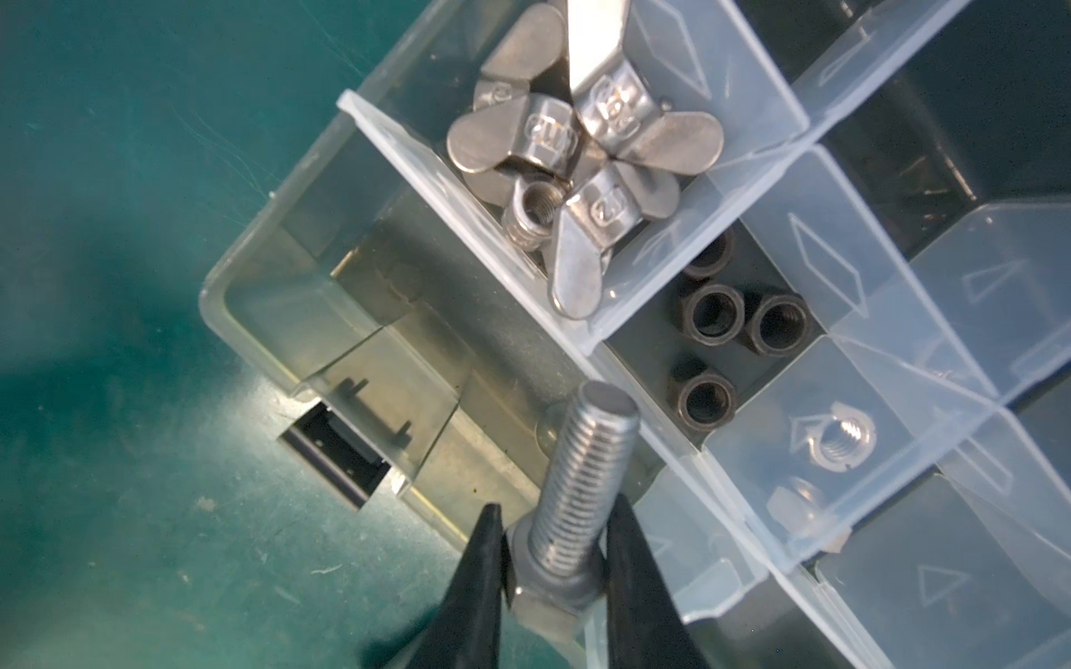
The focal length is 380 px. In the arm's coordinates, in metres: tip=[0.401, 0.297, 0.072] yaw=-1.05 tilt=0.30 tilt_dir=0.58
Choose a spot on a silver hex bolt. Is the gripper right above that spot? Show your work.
Silver hex bolt: pixel (580, 493)
Going straight down, the gripper lands at: (535, 536)
Gap right in the picture ≈ 0.010 m
Gap up in the picture ≈ 0.021 m
Picture right, in the arm's axes = (cos(yaw), sin(yaw)) = (cos(-1.05), sin(-1.05)) = (0.498, -0.867)
Picture up, in the arm's axes = (-sin(yaw), cos(yaw)) = (0.867, 0.498)
Move = gap right × picture right + gap up × picture up = 0.010 × (0.498, -0.867) + 0.021 × (0.867, 0.498) = (0.023, 0.002) m
Target = tip + move = (0.401, 0.297) + (0.023, 0.002) = (0.424, 0.299) m
Length of the move = √(0.023² + 0.002²) = 0.023 m
Lined up (within 0.02 m)? 0.023 ≥ 0.02, so no
